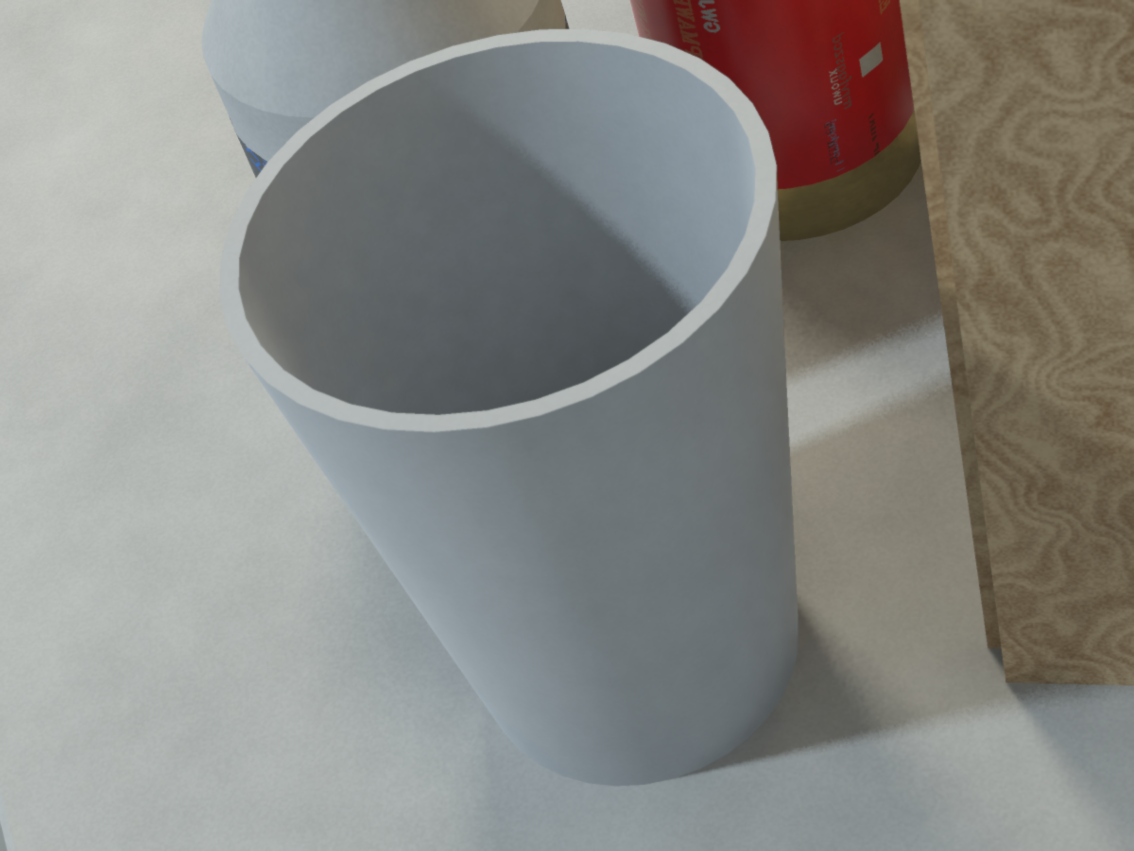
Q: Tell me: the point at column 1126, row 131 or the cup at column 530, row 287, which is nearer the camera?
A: The point at column 1126, row 131 sits closer.
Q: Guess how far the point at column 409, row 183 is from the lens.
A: The depth is 353 millimeters.
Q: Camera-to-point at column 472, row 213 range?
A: About 361 millimeters.
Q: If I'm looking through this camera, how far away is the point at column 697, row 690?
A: Estimated at 356 millimeters.
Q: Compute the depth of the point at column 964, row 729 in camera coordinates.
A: The point at column 964, row 729 sits about 369 millimeters away.
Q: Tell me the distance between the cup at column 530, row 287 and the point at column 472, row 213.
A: About 19 millimeters apart.
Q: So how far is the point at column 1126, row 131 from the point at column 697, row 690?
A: They're about 125 millimeters apart.
